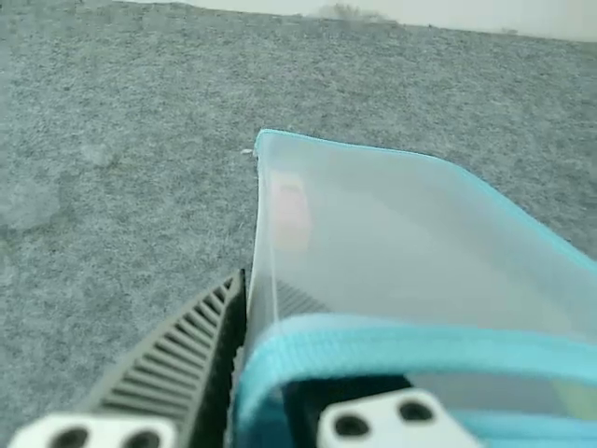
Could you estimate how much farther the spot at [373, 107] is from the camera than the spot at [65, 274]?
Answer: 8.2cm.
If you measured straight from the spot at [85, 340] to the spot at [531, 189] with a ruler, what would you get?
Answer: 25.2cm.
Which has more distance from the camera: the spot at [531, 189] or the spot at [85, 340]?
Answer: The spot at [531, 189].
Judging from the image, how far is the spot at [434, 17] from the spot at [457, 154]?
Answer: 14.6cm.
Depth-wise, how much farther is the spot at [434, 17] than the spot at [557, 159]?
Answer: 7.4cm.
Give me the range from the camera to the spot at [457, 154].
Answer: 26.4cm.
